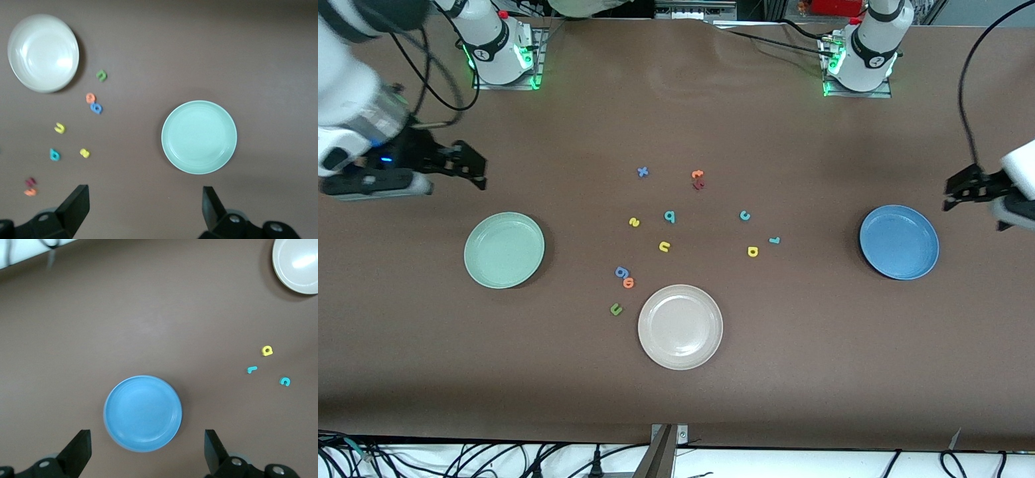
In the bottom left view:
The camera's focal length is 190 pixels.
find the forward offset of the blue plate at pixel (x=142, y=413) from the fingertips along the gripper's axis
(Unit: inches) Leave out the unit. 13
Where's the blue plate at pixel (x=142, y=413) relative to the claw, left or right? left
